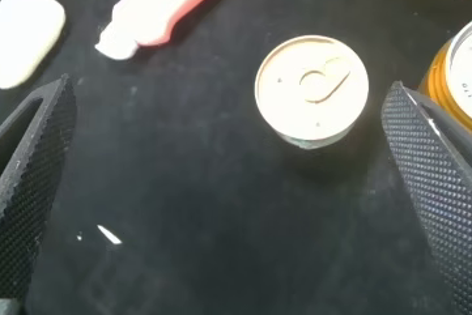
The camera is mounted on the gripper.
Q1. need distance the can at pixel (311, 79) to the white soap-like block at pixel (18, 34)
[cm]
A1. 25.2 cm.

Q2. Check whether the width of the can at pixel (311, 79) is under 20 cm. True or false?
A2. True.

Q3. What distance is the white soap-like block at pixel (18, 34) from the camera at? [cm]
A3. 36.5 cm.

